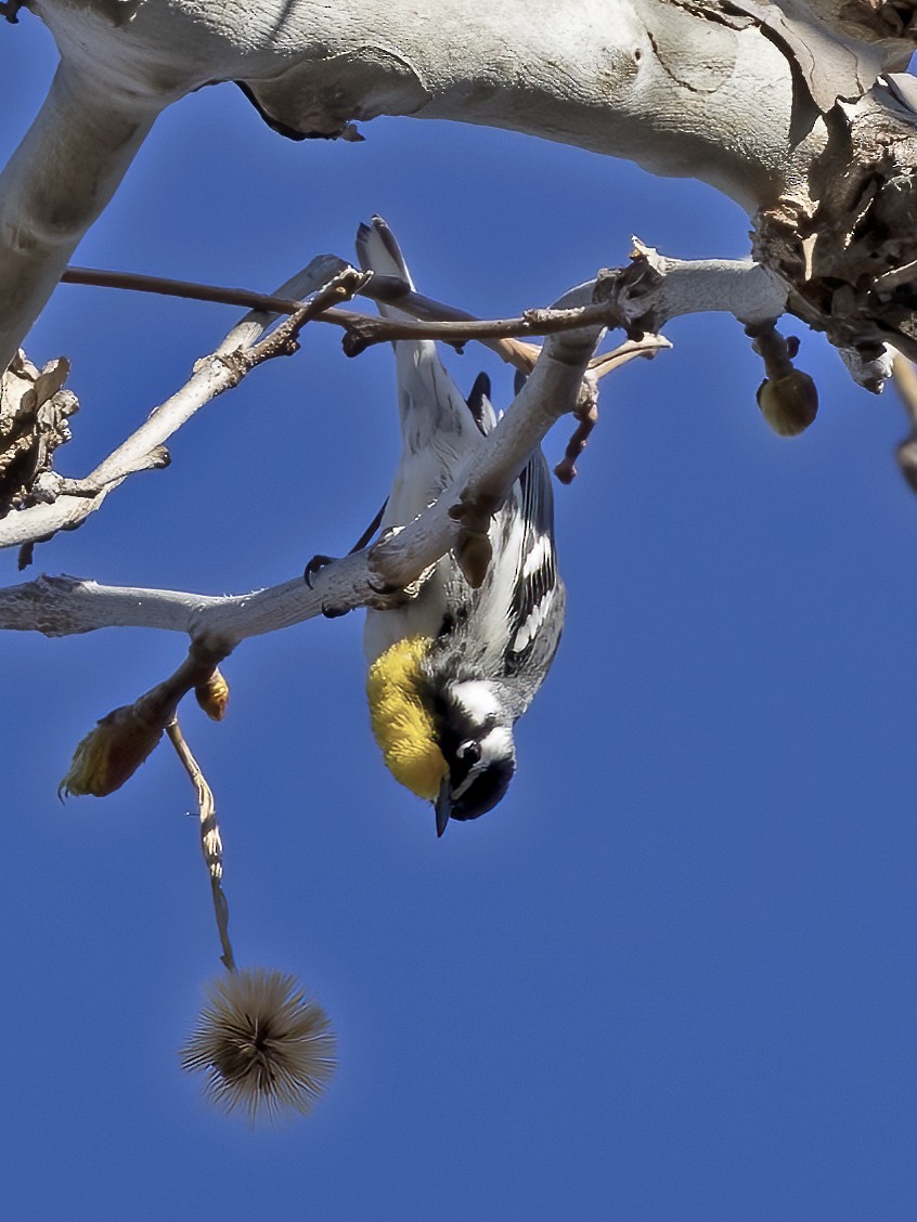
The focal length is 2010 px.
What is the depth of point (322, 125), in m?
0.269
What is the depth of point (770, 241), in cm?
29.8
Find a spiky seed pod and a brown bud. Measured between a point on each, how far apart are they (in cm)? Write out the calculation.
Spiky seed pod: pixel (261, 1045), depth: about 35.3 cm
Brown bud: pixel (111, 753), depth: about 34.3 cm
Gap in the image plane: about 5.8 cm
Depth gap = 35.3 - 34.3 = 1.0 cm
Distance = sqrt(gap in the image plane^2 + depth gap^2) = sqrt(5.8^2 + 1.0^2) = 5.9 cm
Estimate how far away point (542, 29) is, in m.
0.272
